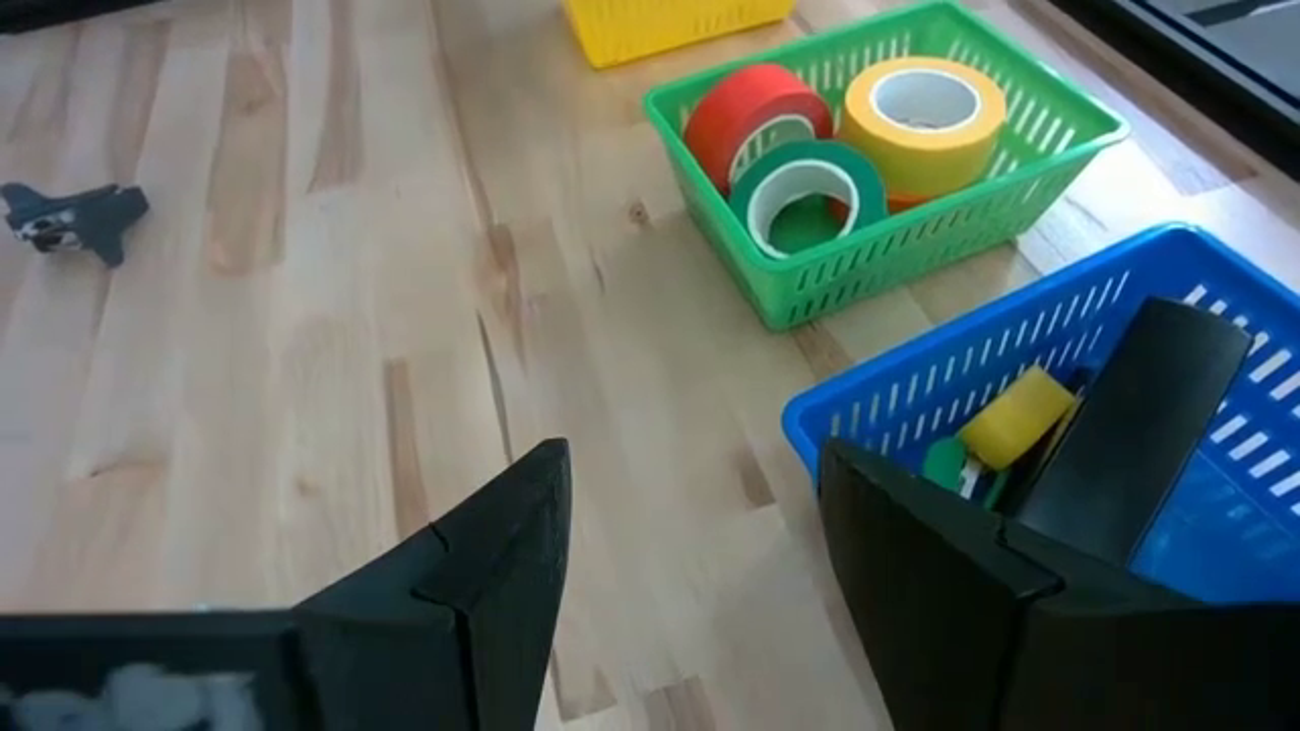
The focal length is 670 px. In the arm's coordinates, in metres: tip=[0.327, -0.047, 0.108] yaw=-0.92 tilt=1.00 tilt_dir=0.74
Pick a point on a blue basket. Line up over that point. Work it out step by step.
Blue basket: at (1219, 530)
Going straight down, the gripper lands at: (734, 648)
Gap right in the image ≈ 0.154 m
Gap up in the image ≈ 0.030 m
Image right, in the arm's axes = (cos(yaw), sin(yaw)) = (cos(-0.92), sin(-0.92)) = (0.606, -0.796)
Image up, in the arm's axes = (-sin(yaw), cos(yaw)) = (0.796, 0.606)
Move = gap right × image right + gap up × image up = 0.154 × (0.606, -0.796) + 0.030 × (0.796, 0.606) = (0.117, -0.104) m
Goal = tip + move = (0.327, -0.047) + (0.117, -0.104) = (0.444, -0.151) m
Distance to move = √(0.117² + (-0.104)²) = 0.157 m
Lined up to begin with (within 0.02 m)? 0.157 ≥ 0.02, so no
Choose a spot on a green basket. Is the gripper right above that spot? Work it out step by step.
Green basket: at (915, 244)
Going straight down, the gripper lands at: (734, 648)
Gap right in the image ≈ 0.078 m
Gap up in the image ≈ 0.132 m
Image right, in the arm's axes = (cos(yaw), sin(yaw)) = (cos(-0.92), sin(-0.92)) = (0.606, -0.796)
Image up, in the arm's axes = (-sin(yaw), cos(yaw)) = (0.796, 0.606)
Move = gap right × image right + gap up × image up = 0.078 × (0.606, -0.796) + 0.132 × (0.796, 0.606) = (0.152, 0.018) m
Goal = tip + move = (0.327, -0.047) + (0.152, 0.018) = (0.479, -0.029) m
Distance to move = √(0.152² + 0.018²) = 0.153 m
Lined up (within 0.02 m)? 0.153 ≥ 0.02, so no
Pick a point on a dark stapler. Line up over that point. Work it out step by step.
Dark stapler: at (1128, 415)
Going straight down, the gripper lands at: (734, 648)
Gap right in the image ≈ 0.109 m
Gap up in the image ≈ 0.043 m
Image right, in the arm's axes = (cos(yaw), sin(yaw)) = (cos(-0.92), sin(-0.92)) = (0.606, -0.796)
Image up, in the arm's axes = (-sin(yaw), cos(yaw)) = (0.796, 0.606)
Move = gap right × image right + gap up × image up = 0.109 × (0.606, -0.796) + 0.043 × (0.796, 0.606) = (0.100, -0.061) m
Goal = tip + move = (0.327, -0.047) + (0.100, -0.061) = (0.427, -0.108) m
Distance to move = √(0.100² + (-0.061)²) = 0.117 m
Lined up to begin with (within 0.02 m)? 0.117 ≥ 0.02, so no
